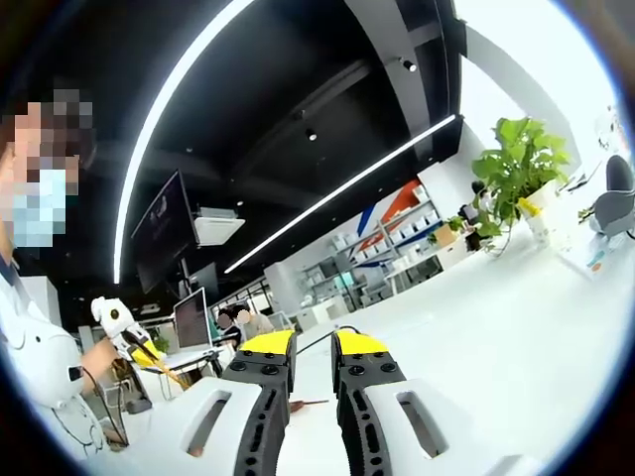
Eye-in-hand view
(1) how far behind the thin brown utensil at (301, 404), depth-wise, is the surface at (262, 238) in cm?
Solution: Seen from the camera, the surface at (262, 238) lies further off than the thin brown utensil at (301, 404) by about 454 cm.
(2) how far behind the surface at (301, 59), depth-wise, is the surface at (405, 185) in cm?
Solution: Seen from the camera, the surface at (405, 185) lies further off than the surface at (301, 59) by about 317 cm.
(3) how far behind the surface at (330, 92), depth-wise, is the surface at (393, 257) in cm?
Solution: Seen from the camera, the surface at (393, 257) lies further off than the surface at (330, 92) by about 251 cm.
(4) how far behind the surface at (354, 62), depth-wise, is the surface at (219, 227) in cm?
Solution: Seen from the camera, the surface at (219, 227) lies further off than the surface at (354, 62) by about 141 cm.
(5) Between the thin brown utensil at (301, 404) and the surface at (405, 185), how far is it in cm?
Solution: The real-world distance between the surface at (405, 185) and the thin brown utensil at (301, 404) is approximately 529 cm.
